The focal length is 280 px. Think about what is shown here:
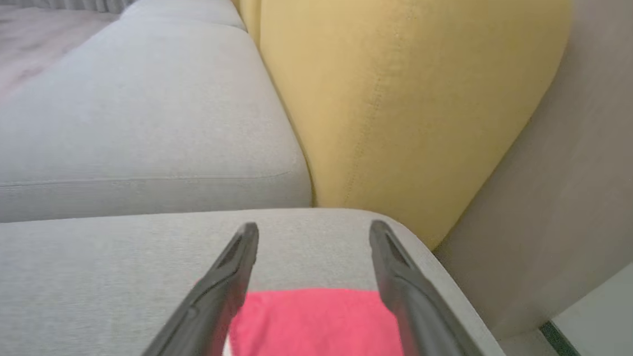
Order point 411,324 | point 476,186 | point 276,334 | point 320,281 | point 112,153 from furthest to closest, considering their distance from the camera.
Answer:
1. point 476,186
2. point 112,153
3. point 320,281
4. point 276,334
5. point 411,324

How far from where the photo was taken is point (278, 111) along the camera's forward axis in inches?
25.00

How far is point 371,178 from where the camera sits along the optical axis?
44.1cm

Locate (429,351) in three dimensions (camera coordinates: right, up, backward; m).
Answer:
(0.025, -0.038, -0.058)

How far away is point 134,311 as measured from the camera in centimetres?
20.2

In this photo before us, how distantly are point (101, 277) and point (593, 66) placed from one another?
0.654 metres

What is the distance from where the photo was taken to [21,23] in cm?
236.6

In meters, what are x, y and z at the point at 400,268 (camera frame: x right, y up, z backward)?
(0.025, -0.027, -0.081)

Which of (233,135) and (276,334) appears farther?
(233,135)

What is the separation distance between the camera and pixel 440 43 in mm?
339

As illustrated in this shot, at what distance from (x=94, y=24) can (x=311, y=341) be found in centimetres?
351.4

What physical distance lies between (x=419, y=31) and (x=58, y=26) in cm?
336.2

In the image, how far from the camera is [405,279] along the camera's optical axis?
3.03 inches

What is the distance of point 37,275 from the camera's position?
0.214 meters

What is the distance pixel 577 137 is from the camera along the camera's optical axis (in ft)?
1.361

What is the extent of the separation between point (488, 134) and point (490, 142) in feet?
0.058

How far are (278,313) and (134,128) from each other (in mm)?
426

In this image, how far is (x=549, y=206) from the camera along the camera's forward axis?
1.472 feet

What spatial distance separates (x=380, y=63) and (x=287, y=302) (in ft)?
1.001

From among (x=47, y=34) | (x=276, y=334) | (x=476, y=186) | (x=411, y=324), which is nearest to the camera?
(x=411, y=324)

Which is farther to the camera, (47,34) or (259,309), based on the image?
(47,34)

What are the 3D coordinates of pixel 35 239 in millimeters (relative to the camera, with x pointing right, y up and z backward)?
(-275, -59, -249)

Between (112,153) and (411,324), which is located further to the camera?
(112,153)
